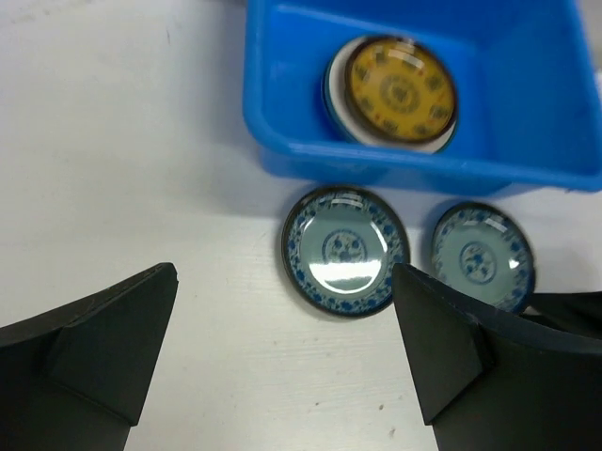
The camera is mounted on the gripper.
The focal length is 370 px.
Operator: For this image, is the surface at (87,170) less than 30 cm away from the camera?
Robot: No.
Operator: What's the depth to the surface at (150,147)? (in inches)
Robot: 15.5 in.
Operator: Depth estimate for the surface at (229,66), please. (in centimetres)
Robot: 44.1 cm.
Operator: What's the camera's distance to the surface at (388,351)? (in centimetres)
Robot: 40.0 cm.
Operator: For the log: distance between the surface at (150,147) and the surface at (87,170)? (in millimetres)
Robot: 66 mm.
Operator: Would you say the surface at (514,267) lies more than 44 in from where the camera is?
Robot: No.
